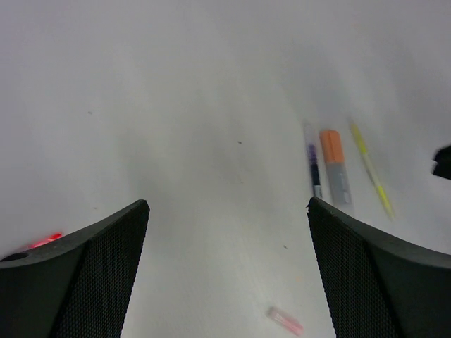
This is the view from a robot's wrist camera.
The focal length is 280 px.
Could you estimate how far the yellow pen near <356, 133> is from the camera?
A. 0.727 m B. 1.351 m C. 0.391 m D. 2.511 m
C. 0.391 m
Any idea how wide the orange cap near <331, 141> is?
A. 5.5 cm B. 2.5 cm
B. 2.5 cm
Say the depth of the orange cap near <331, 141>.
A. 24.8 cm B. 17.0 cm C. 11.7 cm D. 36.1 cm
D. 36.1 cm
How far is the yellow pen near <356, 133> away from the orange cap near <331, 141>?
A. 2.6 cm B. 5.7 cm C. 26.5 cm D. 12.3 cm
B. 5.7 cm
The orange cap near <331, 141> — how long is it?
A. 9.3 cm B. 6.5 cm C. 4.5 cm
C. 4.5 cm
